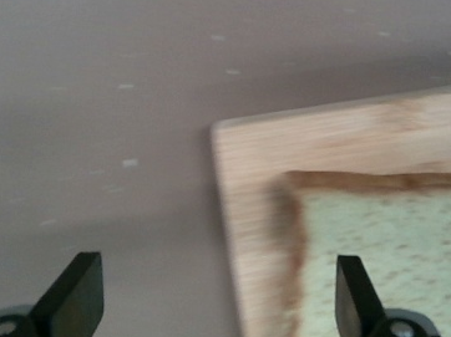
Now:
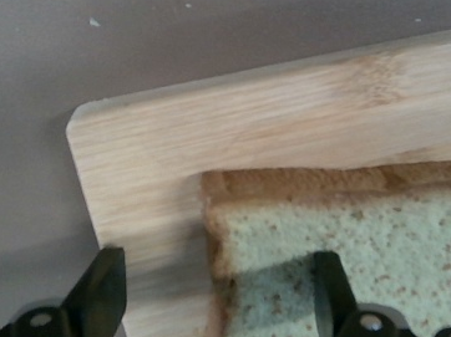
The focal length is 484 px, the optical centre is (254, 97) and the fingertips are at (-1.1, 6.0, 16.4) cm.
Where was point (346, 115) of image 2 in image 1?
[385, 136]
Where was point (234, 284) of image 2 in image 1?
[305, 241]
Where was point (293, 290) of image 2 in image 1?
[343, 249]
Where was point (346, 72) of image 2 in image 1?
[386, 109]
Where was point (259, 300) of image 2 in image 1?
[320, 253]
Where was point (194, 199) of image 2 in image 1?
[285, 184]
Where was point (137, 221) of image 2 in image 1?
[250, 195]
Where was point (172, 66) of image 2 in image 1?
[276, 100]
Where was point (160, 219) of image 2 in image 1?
[264, 194]
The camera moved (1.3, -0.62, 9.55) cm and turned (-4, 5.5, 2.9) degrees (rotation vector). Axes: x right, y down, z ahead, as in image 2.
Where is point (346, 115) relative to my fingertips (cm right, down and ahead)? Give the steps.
Match in image 1: (385, 136)
Lens distortion: small
With the camera's turn undone = (385, 136) rotated by (4, -5.5, -2.9) degrees = (337, 96)
Parallax in y = 96 − 115 = -19 px
Pixels from centre = 96 − 97 = -1 px
Depth = (focal length × move down − pixels from centre × move ahead) ÷ parallax = (484 × (-0.62) − (-1) × 9.55) ÷ (-19) = (-300.08 − (-9.55)) ÷ (-19) = -290.53 ÷ (-19) = 15.3 cm
Right of the camera = (x − centre x) × depth ÷ focal length = (346 − 254) × 15.3 ÷ 484 = 2.9 cm
Down from the camera = (y − centre y) × depth ÷ focal length = (115 − 97) × 15.3 ÷ 484 = 0.6 cm
Offset = (right, down, depth) − fingertips = (2.9, 0.6, 15.3) − (-1.1, 6.0, 16.4) = (4.0, -5.4, -1.1) cm
Would closing now pinch that exact spot? no
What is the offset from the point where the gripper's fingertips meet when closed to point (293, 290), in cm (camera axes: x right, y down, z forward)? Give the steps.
Match in image 1: (343, 249)
Lens distortion: small
With the camera's turn undone = (343, 249) rotated by (4, -5.5, -2.9) degrees = (301, 207)
Parallax in y = 207 − 290 = -83 px
Pixels from centre = 207 − 97 = 110 px
Depth = (focal length × move down − pixels from centre × move ahead) ÷ parallax = (484 × (-0.62) − 110 × 9.55) ÷ (-83) = (-300.08 − 1050.5) ÷ (-83) = -1350.58 ÷ (-83) = 16.3 cm
Right of the camera = (x − centre x) × depth ÷ focal length = (293 − 254) × 16.3 ÷ 484 = 1.3 cm
Down from the camera = (y − centre y) × depth ÷ focal length = (290 − 97) × 16.3 ÷ 484 = 6.5 cm
Offset = (right, down, depth) − fingertips = (1.3, 6.5, 16.3) − (-1.1, 6.0, 16.4) = (2.4, 0.5, -0.1) cm
Would closing now pinch that exact spot? maybe
